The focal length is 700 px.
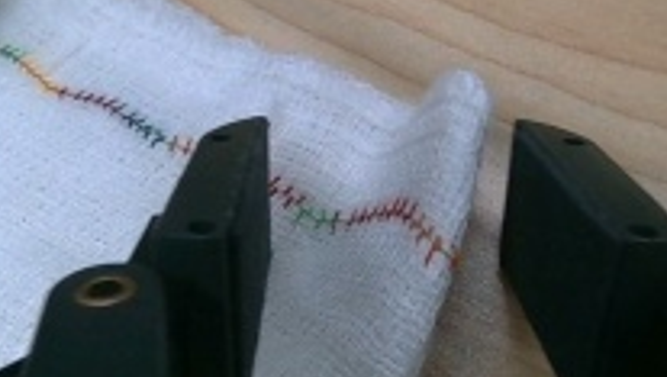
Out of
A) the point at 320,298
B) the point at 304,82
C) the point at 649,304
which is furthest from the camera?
the point at 304,82

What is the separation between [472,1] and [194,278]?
92 millimetres

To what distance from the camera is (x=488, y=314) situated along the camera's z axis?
0.354 feet

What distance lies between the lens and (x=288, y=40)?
13.9 cm

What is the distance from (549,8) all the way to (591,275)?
7.8cm

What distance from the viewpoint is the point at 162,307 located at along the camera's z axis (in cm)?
6.5

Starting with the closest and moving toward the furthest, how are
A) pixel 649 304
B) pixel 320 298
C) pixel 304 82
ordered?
pixel 649 304 < pixel 320 298 < pixel 304 82

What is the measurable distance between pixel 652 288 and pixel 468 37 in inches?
2.98

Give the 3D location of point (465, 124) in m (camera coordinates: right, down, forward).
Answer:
(0.018, -0.009, 0.095)

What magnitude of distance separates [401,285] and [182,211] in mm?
30

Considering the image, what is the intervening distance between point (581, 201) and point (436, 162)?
22mm

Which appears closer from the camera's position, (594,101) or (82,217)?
(82,217)

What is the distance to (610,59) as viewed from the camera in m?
0.128

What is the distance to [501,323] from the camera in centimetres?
10.8

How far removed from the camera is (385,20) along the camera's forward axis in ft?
0.455

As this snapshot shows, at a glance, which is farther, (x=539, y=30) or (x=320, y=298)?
(x=539, y=30)

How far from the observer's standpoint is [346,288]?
0.300 ft

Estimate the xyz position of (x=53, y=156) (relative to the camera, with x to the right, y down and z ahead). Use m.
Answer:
(-0.045, -0.005, 0.112)

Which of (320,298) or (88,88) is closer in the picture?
(320,298)

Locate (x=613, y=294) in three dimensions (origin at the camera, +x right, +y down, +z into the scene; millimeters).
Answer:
(28, 11, 70)

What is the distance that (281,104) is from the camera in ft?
0.369

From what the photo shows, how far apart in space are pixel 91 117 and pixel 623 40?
0.318 feet

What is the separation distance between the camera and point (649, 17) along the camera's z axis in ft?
0.431
